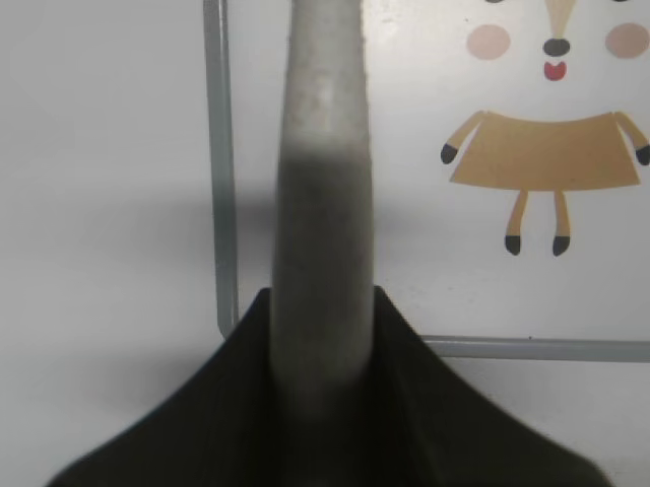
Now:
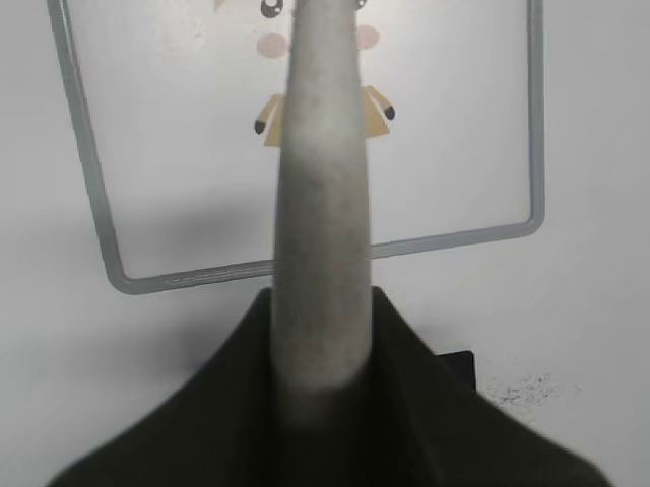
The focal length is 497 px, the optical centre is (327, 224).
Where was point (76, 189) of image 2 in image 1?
[200, 203]
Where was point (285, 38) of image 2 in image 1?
[510, 33]
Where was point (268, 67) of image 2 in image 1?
[477, 71]
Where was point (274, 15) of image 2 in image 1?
[500, 0]
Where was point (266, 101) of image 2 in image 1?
[464, 120]
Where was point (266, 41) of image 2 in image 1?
[482, 35]
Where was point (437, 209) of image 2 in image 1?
out of view
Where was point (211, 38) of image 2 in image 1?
[406, 25]
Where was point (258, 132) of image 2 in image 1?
[445, 161]
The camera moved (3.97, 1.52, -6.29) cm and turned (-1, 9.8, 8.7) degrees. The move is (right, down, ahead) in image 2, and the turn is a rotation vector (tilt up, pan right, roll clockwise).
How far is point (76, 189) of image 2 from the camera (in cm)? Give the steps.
Same point in image 1: (200, 203)
Lens distortion: small
Without the rotation = (200, 203) rotated by (1, -9.8, -8.7) degrees = (102, 220)
Shift in y = 220 - 189 = 31 px
Pixels from centre = 220 - 224 = -4 px
Depth = (focal length · move down - pixels from centre · move ahead) / shift = (497 · 1.52 - (-4) · (-6.29)) / 31 = (755.44 - 25.16) / 31 = 730.28 / 31 = 23.6 cm
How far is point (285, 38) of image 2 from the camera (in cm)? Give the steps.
Same point in image 1: (510, 33)
Lens distortion: small
Without the rotation = (510, 33) rotated by (1, -9.8, -8.7) degrees = (390, 13)
Shift in x = 390 - 285 = 105 px
Pixels from centre = 390 - 327 = 63 px
Depth = (focal length · move right - pixels from centre · move ahead) / shift = (497 · 3.97 - 63 · (-6.29)) / 105 = (1973.09 - (-396.27)) / 105 = 2369.36 / 105 = 22.6 cm
